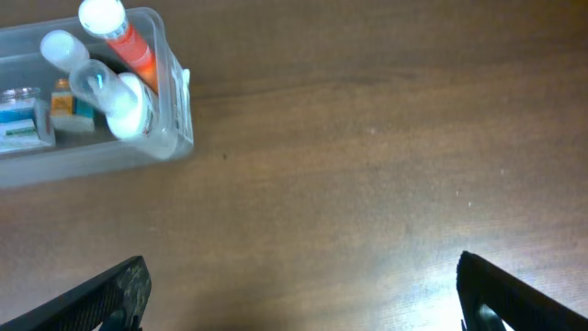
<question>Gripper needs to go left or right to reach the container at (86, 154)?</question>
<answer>Left</answer>
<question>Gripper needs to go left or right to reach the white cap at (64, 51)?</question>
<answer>Left</answer>
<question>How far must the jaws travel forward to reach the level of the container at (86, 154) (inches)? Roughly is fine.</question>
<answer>7 in</answer>
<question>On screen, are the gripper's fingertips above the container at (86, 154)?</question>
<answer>No</answer>
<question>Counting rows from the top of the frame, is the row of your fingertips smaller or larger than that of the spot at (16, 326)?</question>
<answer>Smaller</answer>
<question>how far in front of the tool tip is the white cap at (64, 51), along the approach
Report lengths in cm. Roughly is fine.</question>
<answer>20 cm</answer>
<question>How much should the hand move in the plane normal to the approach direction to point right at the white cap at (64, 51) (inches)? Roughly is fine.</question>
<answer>Left 8 in, then up 2 in</answer>
